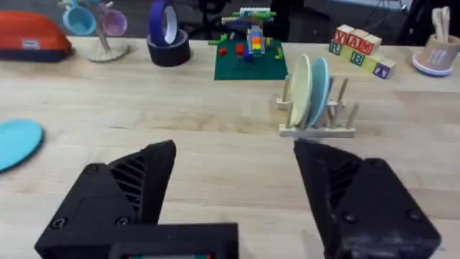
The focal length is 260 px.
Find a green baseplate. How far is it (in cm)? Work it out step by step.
Position in the image: (266, 68)
Edge pixels: (215, 60), (284, 60)
Apparent span = 284 − 215 = 69 px
Actual span ≈ 15.8 cm
Depth = focal length × actual span ÷ apparent span = 260 × 15.8 ÷ 69 = 59.5 cm
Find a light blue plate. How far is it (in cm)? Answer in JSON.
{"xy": [21, 132], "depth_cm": 45.6}
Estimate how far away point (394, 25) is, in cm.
254.1
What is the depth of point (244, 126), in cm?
47.0
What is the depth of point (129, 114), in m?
0.495
